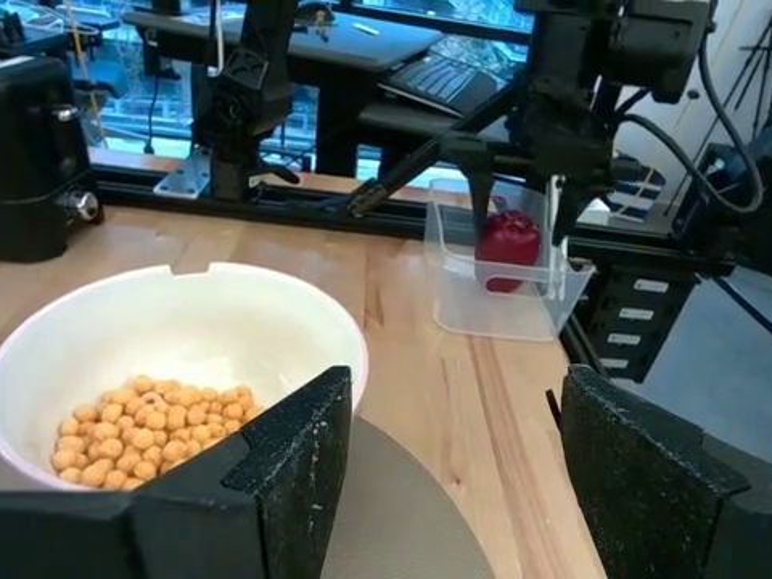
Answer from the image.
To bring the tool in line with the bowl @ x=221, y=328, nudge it left.
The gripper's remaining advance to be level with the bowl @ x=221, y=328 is 0.22 m.
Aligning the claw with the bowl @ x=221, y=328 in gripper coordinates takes 0.13 m left and 0.09 m down.
